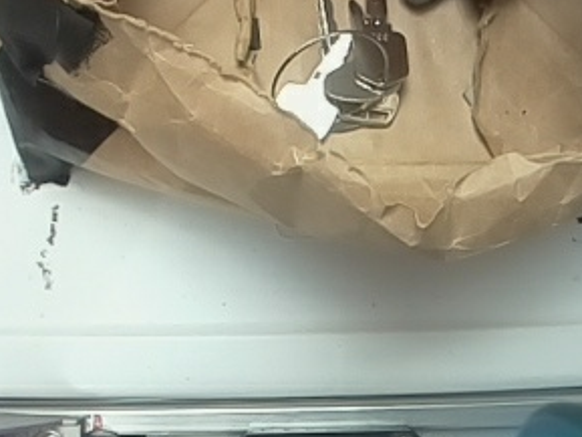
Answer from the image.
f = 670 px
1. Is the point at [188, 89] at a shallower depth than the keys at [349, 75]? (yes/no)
yes
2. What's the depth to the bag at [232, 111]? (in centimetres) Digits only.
17.2
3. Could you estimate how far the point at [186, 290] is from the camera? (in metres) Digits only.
0.283
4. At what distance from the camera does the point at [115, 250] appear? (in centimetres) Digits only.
28.3
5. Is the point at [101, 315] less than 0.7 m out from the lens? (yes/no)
yes
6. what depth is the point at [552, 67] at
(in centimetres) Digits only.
29.8
